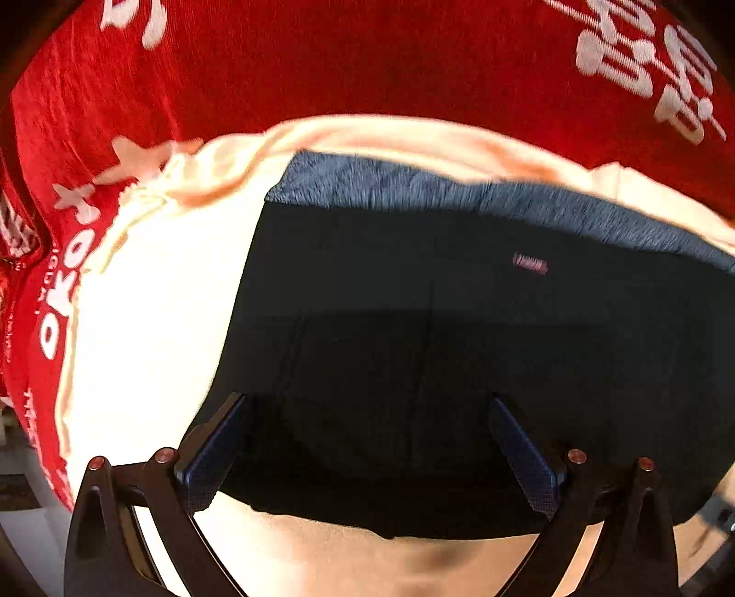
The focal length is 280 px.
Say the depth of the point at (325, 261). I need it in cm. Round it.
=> ~15 centimetres
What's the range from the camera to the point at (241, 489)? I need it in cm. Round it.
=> ~11 centimetres
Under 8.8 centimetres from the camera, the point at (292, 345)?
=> no
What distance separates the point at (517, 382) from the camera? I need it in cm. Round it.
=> ~12 centimetres
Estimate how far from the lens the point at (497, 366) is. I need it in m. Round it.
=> ~0.13 metres
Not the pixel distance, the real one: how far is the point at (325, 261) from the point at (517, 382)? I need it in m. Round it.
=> ~0.12 metres
